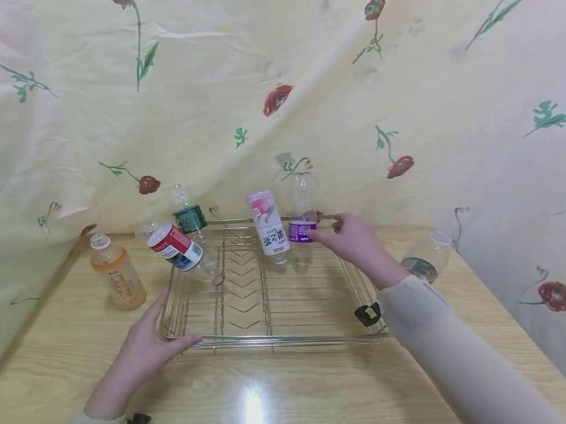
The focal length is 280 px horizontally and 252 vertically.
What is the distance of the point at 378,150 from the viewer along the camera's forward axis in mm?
658

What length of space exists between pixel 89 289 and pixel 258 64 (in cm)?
64.9

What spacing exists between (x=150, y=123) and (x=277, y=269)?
0.460m

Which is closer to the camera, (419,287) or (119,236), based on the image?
(419,287)

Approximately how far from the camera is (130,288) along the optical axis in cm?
52.0

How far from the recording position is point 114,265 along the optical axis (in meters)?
0.465

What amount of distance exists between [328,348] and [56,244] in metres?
0.621

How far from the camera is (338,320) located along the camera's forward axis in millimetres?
601

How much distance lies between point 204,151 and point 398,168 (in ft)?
1.447

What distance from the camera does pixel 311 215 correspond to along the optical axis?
2.103 feet

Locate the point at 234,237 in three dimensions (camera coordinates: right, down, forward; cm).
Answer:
(-12.1, 7.1, 69.1)

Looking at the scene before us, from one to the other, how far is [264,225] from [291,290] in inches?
6.86

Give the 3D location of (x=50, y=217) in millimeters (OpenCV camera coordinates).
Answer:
(-483, 12, 518)

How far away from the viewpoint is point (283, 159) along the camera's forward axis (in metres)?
0.645

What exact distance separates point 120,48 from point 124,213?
43.6 cm

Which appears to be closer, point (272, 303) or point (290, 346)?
point (290, 346)

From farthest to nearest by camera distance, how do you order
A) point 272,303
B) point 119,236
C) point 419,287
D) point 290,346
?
point 119,236 > point 272,303 > point 290,346 > point 419,287

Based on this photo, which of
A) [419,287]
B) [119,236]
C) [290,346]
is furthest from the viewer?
[119,236]

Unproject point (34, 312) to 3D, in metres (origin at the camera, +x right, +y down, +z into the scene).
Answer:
(-0.530, 0.239, 0.525)

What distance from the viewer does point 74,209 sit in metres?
0.555

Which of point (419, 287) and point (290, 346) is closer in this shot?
point (419, 287)

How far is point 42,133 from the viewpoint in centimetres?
43.7

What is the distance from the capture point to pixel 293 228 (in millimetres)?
641
